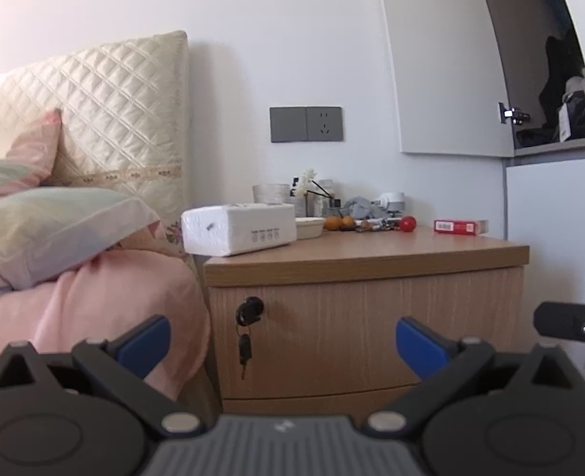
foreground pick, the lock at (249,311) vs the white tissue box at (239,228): lock
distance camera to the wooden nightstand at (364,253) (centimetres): 38.7
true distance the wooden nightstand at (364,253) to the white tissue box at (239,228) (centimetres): 14.8
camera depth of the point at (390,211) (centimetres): 77.4
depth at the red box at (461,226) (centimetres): 52.5
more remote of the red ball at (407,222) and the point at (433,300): red ball at (407,222)
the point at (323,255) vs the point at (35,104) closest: point at (323,255)
